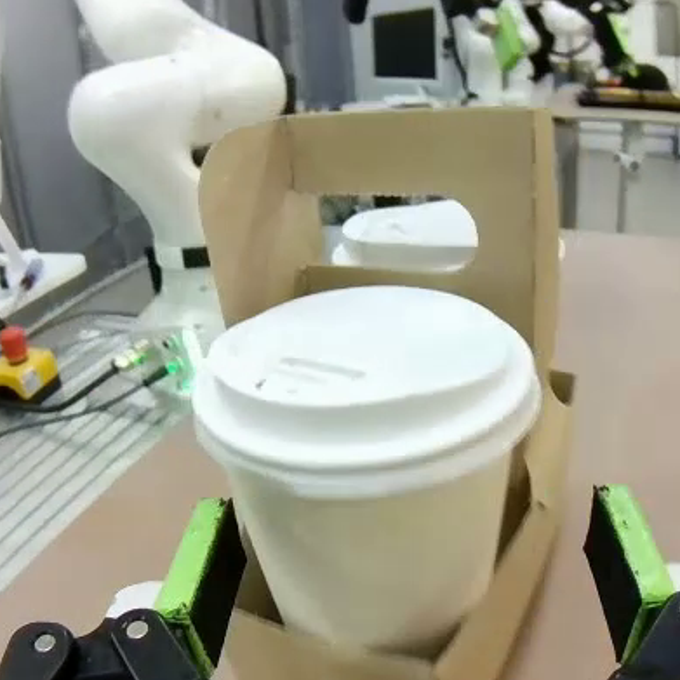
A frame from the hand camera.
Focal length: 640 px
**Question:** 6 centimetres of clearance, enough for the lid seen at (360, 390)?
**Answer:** no

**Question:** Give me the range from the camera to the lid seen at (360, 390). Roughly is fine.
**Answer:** approximately 14 centimetres

